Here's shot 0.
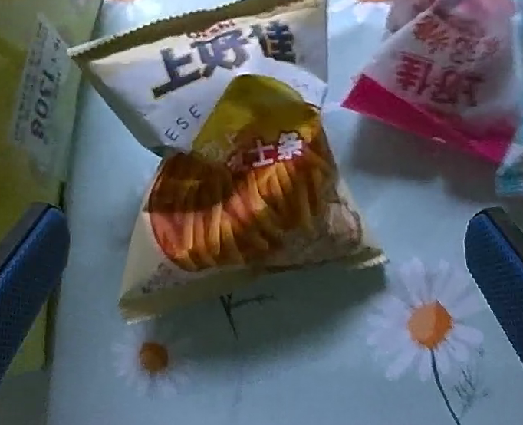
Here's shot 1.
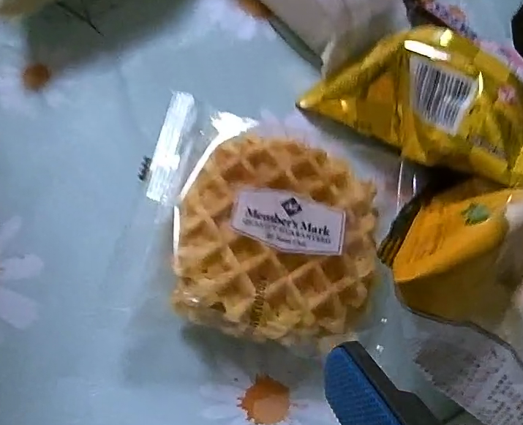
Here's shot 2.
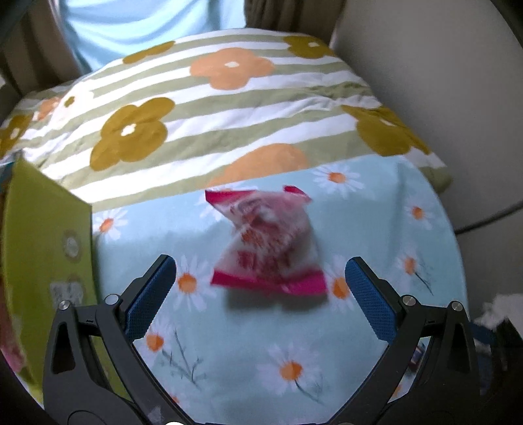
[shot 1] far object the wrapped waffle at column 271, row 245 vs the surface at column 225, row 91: the surface at column 225, row 91
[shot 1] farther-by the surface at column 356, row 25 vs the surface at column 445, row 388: 7.2 cm
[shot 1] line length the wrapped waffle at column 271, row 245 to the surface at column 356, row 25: 12.8 cm
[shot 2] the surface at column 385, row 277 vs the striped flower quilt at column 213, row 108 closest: the surface at column 385, row 277
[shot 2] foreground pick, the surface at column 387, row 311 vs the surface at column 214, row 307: the surface at column 387, row 311
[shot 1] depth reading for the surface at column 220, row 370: 16.7 cm
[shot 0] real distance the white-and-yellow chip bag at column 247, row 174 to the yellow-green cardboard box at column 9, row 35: 10.4 cm
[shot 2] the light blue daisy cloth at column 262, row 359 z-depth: 14.0 cm
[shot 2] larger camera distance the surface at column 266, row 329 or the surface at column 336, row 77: the surface at column 336, row 77
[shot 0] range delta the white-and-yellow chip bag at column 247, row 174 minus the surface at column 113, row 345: -3.5 cm
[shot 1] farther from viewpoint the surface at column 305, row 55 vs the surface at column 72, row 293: the surface at column 305, row 55
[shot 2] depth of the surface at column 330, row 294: 16.9 cm
